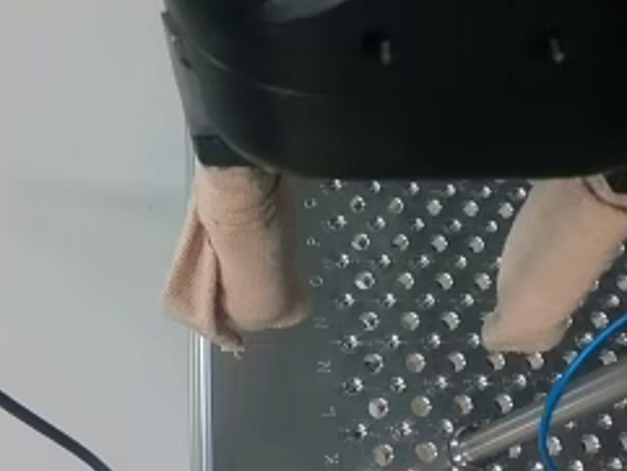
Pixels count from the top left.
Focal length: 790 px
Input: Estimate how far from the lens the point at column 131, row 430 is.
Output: Somewhere near 32.0 cm.
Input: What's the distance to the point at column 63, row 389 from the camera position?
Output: The camera is 32.2 cm from the point at column 63, row 389.
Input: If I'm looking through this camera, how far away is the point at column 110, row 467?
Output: Looks like 31.3 cm.
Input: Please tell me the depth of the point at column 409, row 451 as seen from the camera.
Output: Depth: 33.7 cm.
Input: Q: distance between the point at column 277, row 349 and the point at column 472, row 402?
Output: Best guess: 9.2 cm.
